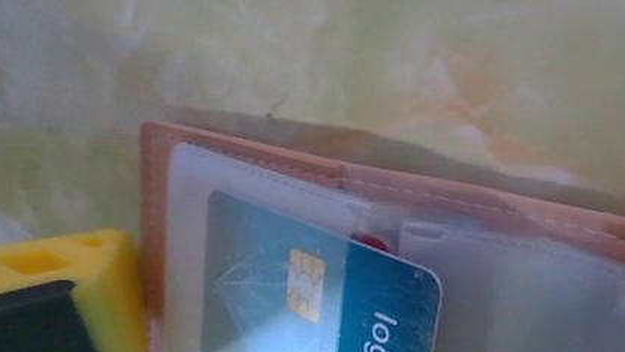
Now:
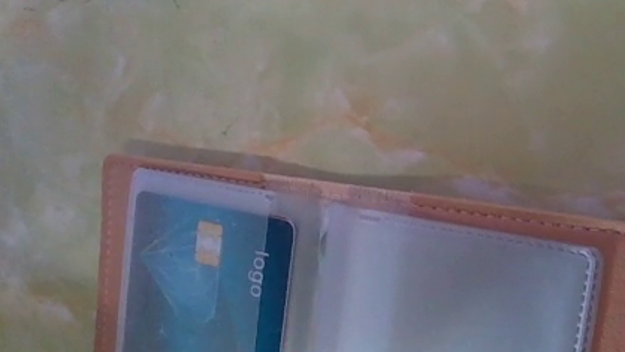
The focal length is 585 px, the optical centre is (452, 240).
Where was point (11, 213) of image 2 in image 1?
[19, 194]
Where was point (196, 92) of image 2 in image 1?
[229, 52]
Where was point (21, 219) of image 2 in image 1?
[30, 203]
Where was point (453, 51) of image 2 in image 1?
out of view
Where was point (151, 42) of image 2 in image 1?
out of view
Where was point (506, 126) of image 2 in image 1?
out of view
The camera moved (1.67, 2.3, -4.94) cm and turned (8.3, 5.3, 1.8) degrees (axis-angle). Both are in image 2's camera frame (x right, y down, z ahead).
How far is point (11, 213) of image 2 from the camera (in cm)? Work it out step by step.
Same point in image 1: (19, 194)
Lens distortion: too large to triangulate
Estimated depth ≈ 19.8 cm
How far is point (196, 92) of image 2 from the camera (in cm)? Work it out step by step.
Same point in image 1: (229, 52)
Lens distortion: small
With the camera's turn undone = (229, 52) rotated by (-8.3, -5.3, -1.8) degrees = (169, 144)
Parallax in y = 144 − 92 = 52 px
Pixels from centre = 144 − 240 = -96 px
Depth = (focal length × move down − pixels from centre × move ahead) ÷ parallax = (585 × 2.3 − (-96) × (-4.94)) ÷ 52 = (1345.5 − 474.24) ÷ 52 = 871.26 ÷ 52 = 16.8 cm
